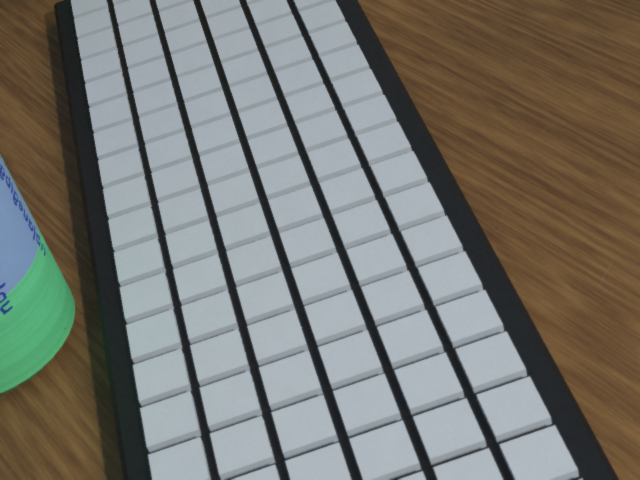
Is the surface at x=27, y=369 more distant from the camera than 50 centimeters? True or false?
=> False
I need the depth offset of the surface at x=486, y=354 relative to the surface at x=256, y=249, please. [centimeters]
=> -5.7 centimeters
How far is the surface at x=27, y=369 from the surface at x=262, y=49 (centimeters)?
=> 17.5 centimeters
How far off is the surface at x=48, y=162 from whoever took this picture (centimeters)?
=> 51.3 centimeters
